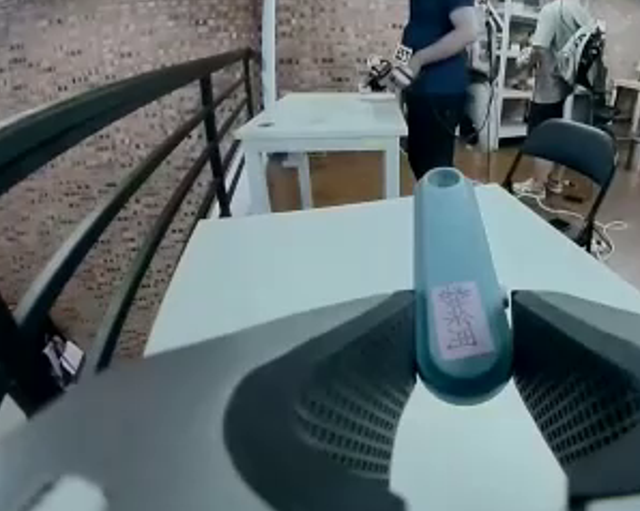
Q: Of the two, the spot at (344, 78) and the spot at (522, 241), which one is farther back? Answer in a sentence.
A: Between the spot at (522, 241) and the spot at (344, 78), the one that lies farther from the camera is the spot at (344, 78).
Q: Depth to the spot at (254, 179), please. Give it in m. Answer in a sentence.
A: The spot at (254, 179) has a depth from the camera of 1.25 m.
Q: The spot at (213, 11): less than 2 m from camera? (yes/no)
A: No.
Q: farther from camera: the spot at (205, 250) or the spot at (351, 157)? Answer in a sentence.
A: Depth comparison of the spot at (205, 250) and the spot at (351, 157): the farther is the spot at (351, 157).
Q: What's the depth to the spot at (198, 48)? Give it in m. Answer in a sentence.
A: In camera coordinates, the spot at (198, 48) has a depth of 2.71 m.
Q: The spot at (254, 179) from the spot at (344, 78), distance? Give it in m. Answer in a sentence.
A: Measured point to point, the spot at (254, 179) and the spot at (344, 78) are 2.25 m apart.
